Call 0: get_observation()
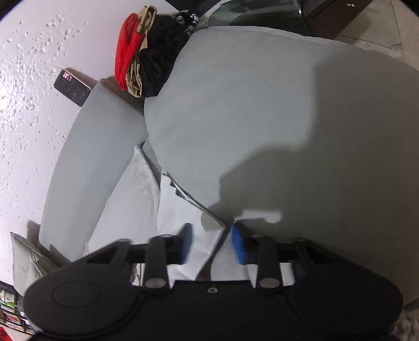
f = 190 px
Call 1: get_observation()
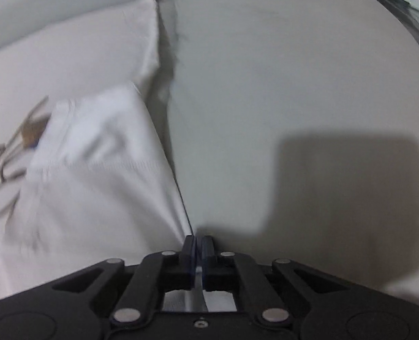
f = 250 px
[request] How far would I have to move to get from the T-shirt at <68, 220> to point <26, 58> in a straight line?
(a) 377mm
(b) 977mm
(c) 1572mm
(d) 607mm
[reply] (a) 377mm
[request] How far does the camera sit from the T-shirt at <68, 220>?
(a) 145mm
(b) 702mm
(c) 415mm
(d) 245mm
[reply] (a) 145mm
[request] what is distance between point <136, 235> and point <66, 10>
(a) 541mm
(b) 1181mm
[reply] (a) 541mm
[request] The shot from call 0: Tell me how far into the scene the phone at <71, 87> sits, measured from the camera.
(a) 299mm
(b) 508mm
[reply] (b) 508mm
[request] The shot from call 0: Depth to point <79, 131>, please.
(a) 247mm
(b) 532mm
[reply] (b) 532mm
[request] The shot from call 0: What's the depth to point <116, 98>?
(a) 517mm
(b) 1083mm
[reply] (a) 517mm
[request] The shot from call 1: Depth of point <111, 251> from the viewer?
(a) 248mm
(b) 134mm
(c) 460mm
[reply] (b) 134mm
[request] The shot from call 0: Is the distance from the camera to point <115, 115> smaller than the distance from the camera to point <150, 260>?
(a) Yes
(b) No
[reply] (b) No
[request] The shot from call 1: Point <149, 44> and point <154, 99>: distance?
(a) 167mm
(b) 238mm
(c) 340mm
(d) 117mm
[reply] (d) 117mm
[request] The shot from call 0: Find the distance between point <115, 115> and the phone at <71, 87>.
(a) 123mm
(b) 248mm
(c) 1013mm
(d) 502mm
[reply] (b) 248mm
